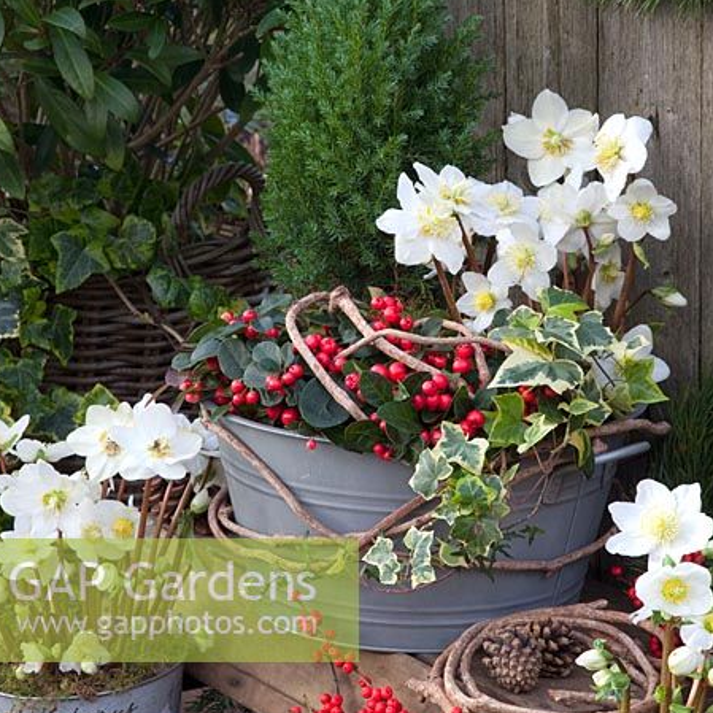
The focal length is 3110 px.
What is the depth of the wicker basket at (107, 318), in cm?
337.4
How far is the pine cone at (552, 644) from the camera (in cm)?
278.1
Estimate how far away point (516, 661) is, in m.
2.734
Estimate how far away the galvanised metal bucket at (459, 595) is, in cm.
280.0
